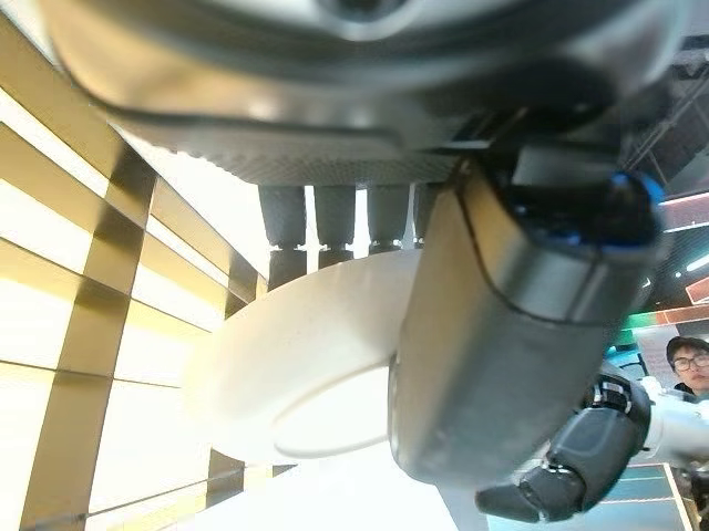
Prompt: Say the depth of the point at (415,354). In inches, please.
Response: 3.1 in

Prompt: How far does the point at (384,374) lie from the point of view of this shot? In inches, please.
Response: 4.4 in

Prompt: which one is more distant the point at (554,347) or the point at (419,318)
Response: the point at (419,318)

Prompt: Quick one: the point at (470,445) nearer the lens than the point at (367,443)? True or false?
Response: true

